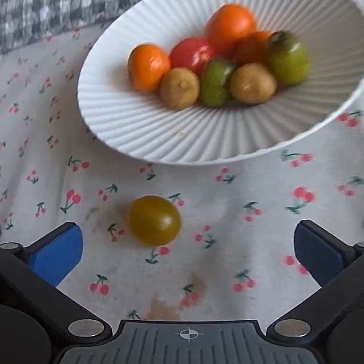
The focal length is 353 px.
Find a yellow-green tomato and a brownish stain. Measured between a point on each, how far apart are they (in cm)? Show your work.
Yellow-green tomato: at (154, 221), depth: about 19.0 cm
Brownish stain: at (164, 308), depth: about 17.5 cm
Difference in the image plane: about 4.7 cm
Depth difference = 19.0 - 17.5 = 1.5 cm
Straight-line distance = sqrt(difference in the image plane^2 + depth difference^2) = sqrt(4.7^2 + 1.5^2) = 4.9 cm
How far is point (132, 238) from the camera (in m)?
0.21
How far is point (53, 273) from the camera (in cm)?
10.0
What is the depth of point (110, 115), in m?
0.23
